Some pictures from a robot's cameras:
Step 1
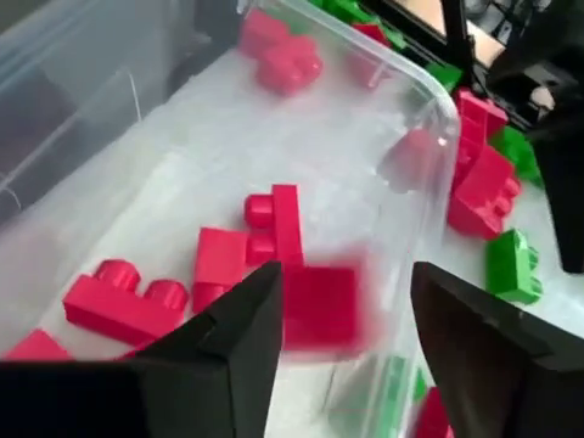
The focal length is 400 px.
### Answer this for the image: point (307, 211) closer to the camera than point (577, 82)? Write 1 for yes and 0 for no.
0

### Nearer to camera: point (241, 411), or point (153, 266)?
point (241, 411)

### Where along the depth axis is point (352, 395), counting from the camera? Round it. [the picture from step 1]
about 11 inches

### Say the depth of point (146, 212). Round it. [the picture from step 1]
about 11 inches

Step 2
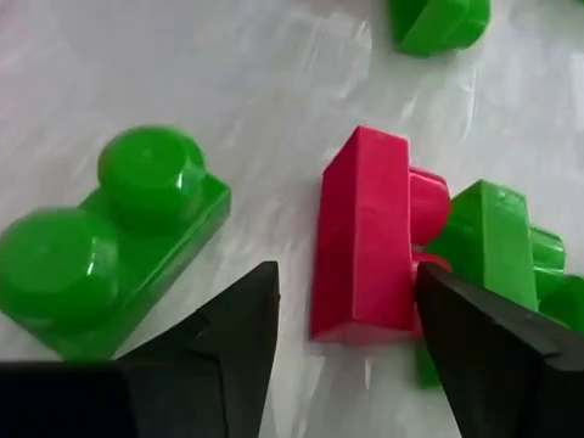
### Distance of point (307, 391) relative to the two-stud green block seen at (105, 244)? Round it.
about 3 inches

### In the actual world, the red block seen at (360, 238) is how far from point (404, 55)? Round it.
about 5 inches

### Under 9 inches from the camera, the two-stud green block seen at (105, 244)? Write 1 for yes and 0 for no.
1

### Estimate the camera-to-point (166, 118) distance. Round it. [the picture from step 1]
about 13 inches

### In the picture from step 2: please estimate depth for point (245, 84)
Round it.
about 7 inches

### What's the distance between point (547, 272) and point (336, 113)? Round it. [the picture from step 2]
about 4 inches

